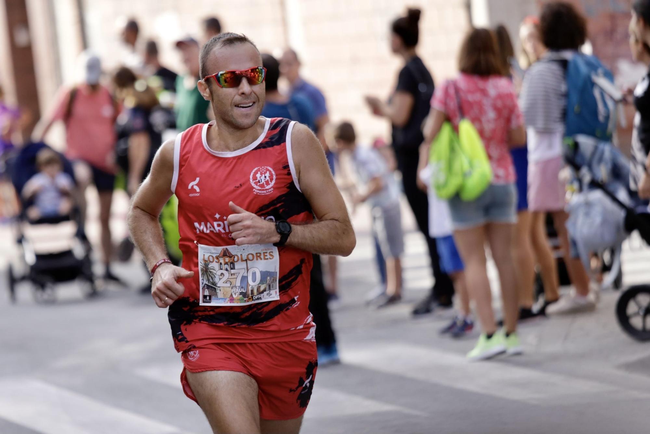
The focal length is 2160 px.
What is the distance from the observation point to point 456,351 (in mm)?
14312

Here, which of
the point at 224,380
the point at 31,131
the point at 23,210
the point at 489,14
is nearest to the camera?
the point at 224,380

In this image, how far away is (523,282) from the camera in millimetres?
15312

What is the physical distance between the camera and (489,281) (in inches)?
538

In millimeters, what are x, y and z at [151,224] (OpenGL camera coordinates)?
(-664, -28, -8242)

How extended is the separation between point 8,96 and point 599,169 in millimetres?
38953

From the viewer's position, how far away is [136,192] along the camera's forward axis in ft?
27.3

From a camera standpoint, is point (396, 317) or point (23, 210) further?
point (23, 210)

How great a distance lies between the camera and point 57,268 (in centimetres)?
2209

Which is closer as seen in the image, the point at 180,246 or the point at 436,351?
the point at 180,246

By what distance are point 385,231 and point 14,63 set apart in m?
36.5

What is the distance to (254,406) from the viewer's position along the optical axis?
24.6 feet

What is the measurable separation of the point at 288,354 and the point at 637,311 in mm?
6342

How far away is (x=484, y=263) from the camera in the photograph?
13625mm

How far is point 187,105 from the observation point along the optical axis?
1672 cm

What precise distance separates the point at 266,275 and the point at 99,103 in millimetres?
17086

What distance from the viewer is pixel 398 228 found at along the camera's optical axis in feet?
58.9

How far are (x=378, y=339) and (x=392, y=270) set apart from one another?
245 cm

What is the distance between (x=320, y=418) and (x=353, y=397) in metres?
0.78

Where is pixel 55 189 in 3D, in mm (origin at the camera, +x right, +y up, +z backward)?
(-2808, 286, -22453)

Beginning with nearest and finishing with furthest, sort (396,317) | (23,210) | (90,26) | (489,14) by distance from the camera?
(396,317) → (23,210) → (489,14) → (90,26)

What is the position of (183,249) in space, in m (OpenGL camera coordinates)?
(-0.53, -0.12, -8.06)

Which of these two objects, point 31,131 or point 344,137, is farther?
point 31,131
